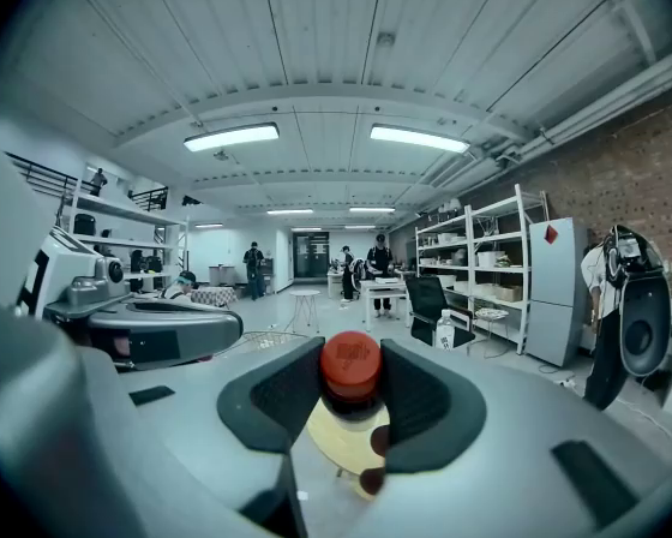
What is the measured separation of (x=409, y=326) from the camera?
3.004 m

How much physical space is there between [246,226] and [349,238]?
3492 millimetres

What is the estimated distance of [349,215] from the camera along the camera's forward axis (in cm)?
519.0

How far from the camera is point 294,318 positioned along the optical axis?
369.4cm

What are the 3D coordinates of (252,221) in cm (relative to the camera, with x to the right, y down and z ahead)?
(-282.4, -154.4, 567.5)

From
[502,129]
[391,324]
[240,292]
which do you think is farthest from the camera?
[240,292]

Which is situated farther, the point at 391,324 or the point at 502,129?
the point at 391,324

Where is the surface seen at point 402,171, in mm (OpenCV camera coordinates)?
(1275, -1886, 3024)

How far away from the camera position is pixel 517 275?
192.1 centimetres

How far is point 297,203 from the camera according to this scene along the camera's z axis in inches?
200.67

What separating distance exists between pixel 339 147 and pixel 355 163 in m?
0.593

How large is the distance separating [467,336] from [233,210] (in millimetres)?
6288

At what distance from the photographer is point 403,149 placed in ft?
7.628

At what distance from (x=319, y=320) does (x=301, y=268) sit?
104.36 inches

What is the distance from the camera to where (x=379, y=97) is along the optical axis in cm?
122.9

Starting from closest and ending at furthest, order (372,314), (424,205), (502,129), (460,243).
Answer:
1. (502,129)
2. (460,243)
3. (372,314)
4. (424,205)

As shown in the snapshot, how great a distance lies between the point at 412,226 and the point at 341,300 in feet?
10.830

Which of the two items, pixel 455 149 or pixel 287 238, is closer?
pixel 455 149

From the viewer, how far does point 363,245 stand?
18.549 feet

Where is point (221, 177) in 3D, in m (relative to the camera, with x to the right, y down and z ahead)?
(-2.448, -1.858, 3.182)

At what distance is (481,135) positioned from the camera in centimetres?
161.2

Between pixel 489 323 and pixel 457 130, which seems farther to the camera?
pixel 489 323

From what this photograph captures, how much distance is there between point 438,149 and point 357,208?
2.562 metres
